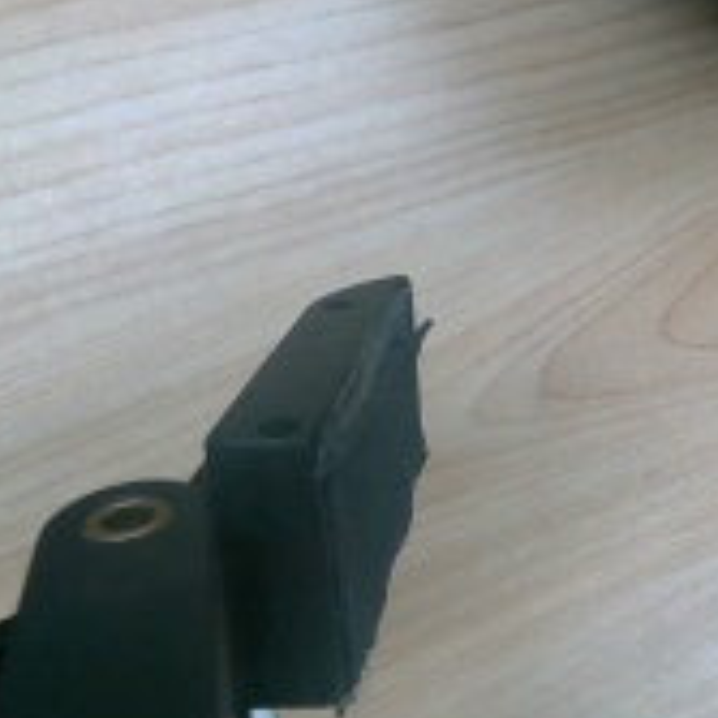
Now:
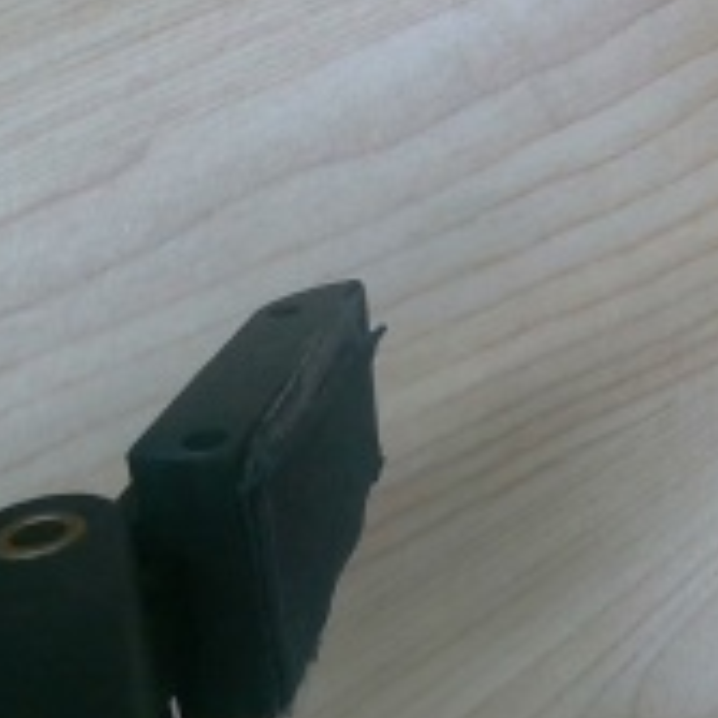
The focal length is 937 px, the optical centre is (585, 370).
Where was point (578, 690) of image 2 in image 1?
[498, 357]
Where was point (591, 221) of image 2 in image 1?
[545, 5]
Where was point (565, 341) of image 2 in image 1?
[515, 91]
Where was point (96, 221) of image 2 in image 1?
out of view
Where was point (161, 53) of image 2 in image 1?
out of view
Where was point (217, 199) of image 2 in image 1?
out of view
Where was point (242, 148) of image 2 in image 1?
out of view
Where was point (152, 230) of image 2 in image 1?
out of view
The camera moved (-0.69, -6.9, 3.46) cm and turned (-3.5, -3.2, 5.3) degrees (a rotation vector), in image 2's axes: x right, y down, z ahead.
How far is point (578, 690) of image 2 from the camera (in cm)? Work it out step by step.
Same point in image 1: (498, 357)
Lens distortion: small
Corrected for the turn = (498, 357) rotated by (3.5, 3.2, -5.3) degrees = (547, 306)
Disparity in y = 306 − 690 = -384 px
Pixels from centre = 306 − 370 = -64 px
Depth = (focal length × move down − pixels from centre × move ahead) / disparity = (937 × (-6.9) − (-64) × 3.46) / (-384) = (-6465.3 − (-221.44)) / (-384) = -6243.86 / (-384) = 16.3 cm
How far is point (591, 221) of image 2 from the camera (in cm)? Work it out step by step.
Same point in image 1: (545, 5)
Lens distortion: small
Corrected for the turn = (545, 5) rotated by (3.5, 3.2, -5.3) degrees = (560, -59)
Disparity in y = -59 − 221 = -280 px
Pixels from centre = -59 − 370 = -429 px
Depth = (focal length × move down − pixels from centre × move ahead) / disparity = (937 × (-6.9) − (-429) × 3.46) / (-280) = (-6465.3 − (-1484.34)) / (-280) = -4980.96 / (-280) = 17.8 cm
